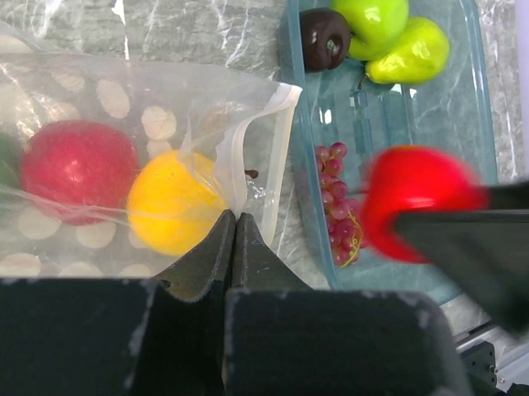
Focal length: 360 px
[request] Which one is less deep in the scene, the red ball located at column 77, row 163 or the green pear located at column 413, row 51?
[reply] The red ball
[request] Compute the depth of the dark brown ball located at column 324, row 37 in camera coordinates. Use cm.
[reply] 32.7 centimeters
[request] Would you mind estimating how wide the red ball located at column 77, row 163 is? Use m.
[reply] 0.076 meters
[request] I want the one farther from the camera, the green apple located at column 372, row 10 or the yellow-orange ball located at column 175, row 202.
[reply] The green apple
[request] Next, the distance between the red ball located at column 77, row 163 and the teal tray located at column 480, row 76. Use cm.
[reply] 42.1 centimeters
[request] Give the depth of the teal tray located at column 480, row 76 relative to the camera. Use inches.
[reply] 15.8 inches
